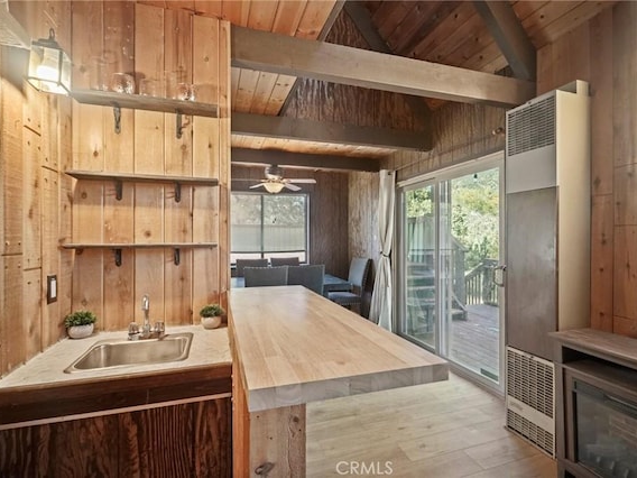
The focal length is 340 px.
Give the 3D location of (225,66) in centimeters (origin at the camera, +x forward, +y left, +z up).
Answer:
(197, 53, 98)

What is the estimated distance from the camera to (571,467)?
1.92m

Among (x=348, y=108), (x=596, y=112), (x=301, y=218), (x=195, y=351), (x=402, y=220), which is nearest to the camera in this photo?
(x=195, y=351)

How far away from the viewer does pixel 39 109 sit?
150 centimetres

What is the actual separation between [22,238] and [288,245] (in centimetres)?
533

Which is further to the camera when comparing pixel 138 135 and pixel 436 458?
pixel 436 458

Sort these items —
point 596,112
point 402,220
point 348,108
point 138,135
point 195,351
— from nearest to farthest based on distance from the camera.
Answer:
point 195,351, point 138,135, point 596,112, point 348,108, point 402,220

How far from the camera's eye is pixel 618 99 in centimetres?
203

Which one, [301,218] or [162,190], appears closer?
[162,190]

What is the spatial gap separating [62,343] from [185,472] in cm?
82

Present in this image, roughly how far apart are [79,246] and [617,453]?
115 inches

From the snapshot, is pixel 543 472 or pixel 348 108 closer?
pixel 543 472

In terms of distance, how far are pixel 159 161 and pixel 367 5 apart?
310cm

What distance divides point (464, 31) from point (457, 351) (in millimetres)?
3146

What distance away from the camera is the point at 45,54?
4.42 feet

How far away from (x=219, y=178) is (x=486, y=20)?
2314 millimetres

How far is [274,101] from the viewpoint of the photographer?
3310 millimetres

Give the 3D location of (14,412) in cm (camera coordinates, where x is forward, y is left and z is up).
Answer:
(121, 105, -60)

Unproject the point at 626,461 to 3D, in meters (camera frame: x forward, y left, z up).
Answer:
(1.74, -1.59, -1.15)

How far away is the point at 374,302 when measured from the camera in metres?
5.14

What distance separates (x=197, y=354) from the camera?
1.52 meters

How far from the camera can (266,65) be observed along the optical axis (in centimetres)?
209

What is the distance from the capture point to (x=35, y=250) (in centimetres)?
147
